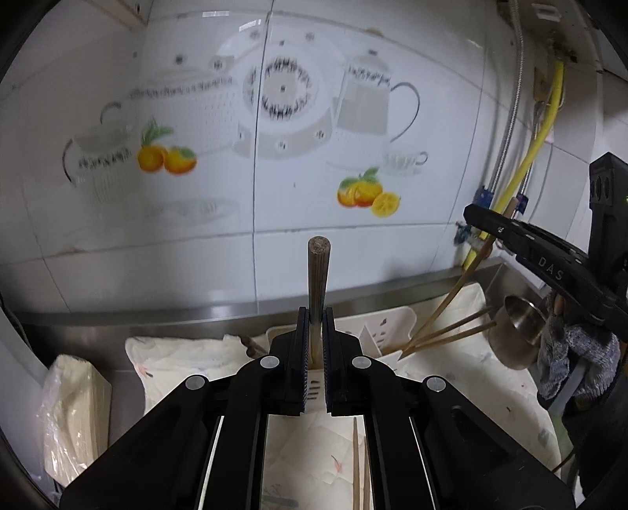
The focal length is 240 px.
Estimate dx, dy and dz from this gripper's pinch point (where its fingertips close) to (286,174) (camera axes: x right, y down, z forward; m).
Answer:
(-0.032, -0.120, 0.119)

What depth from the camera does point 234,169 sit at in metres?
0.227

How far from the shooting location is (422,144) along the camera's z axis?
280 millimetres

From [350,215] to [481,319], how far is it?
1.523ft

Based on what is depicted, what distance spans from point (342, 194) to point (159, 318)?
29.5cm

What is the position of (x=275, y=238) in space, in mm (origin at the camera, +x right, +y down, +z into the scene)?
(-49, -18, 291)

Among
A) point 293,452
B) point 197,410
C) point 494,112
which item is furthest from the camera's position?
point 494,112

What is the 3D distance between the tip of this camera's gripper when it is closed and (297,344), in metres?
0.037

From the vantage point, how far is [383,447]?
0.146 feet

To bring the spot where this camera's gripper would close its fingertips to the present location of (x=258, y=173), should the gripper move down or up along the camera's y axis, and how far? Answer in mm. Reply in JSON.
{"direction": "up", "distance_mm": 118}

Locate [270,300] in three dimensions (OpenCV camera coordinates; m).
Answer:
(-0.066, 0.068, 0.339)

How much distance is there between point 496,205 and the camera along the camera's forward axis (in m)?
0.389

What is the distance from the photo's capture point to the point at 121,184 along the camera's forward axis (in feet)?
0.605

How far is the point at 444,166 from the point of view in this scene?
0.313 metres

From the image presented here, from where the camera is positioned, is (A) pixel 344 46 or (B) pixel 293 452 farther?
(B) pixel 293 452

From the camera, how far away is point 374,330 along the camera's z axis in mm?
316

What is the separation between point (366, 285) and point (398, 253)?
74 mm

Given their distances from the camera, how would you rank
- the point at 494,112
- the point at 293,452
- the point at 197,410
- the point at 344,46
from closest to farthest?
the point at 197,410 < the point at 344,46 < the point at 293,452 < the point at 494,112

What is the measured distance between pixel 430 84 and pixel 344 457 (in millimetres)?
511

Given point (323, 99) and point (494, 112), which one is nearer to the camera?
point (323, 99)

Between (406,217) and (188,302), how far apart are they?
339mm

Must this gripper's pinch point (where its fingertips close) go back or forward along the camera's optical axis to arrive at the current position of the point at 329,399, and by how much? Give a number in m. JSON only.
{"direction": "back", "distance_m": 0.060}

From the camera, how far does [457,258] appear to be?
0.461m

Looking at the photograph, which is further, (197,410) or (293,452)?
(293,452)

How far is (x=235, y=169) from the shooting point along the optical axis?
228 mm

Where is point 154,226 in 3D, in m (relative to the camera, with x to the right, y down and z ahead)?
(-0.181, -0.030, 0.225)

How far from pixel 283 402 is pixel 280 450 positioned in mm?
282
